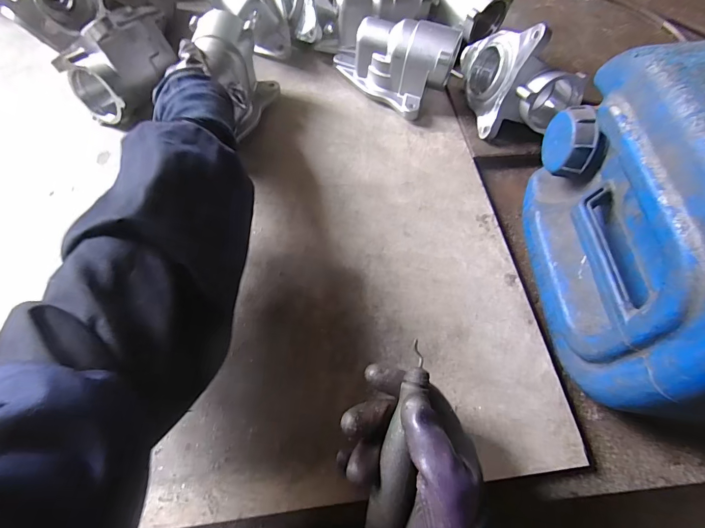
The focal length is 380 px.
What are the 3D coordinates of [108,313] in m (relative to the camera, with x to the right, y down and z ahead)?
(-0.135, 0.027, 0.210)

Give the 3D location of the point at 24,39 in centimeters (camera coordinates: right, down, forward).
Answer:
(-50.9, -34.9, 59.0)

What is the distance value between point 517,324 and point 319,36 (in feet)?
1.622

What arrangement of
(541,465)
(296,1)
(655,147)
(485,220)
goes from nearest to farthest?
1. (655,147)
2. (541,465)
3. (485,220)
4. (296,1)

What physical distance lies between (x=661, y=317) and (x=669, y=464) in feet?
0.673

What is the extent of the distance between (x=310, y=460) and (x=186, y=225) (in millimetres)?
221

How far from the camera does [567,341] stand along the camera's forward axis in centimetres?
36.0

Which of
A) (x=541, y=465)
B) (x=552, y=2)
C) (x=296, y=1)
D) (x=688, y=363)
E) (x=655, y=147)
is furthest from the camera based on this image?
(x=552, y=2)

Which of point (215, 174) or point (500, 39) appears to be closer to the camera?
point (215, 174)

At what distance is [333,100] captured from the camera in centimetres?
56.0

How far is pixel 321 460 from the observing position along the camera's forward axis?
1.077 feet

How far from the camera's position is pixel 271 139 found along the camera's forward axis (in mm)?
507

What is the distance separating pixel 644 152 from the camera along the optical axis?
0.276 meters

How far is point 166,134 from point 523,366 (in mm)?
387

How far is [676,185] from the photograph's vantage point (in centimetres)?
25.1

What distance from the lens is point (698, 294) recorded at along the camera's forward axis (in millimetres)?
232

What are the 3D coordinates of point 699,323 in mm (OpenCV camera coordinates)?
(213, 37, 232)

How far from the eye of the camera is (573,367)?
13.97 inches

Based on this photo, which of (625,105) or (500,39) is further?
(500,39)

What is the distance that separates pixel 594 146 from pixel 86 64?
0.568 metres

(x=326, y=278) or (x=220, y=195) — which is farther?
(x=326, y=278)

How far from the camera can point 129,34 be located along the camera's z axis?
0.486m

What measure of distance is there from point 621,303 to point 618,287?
0.56 inches
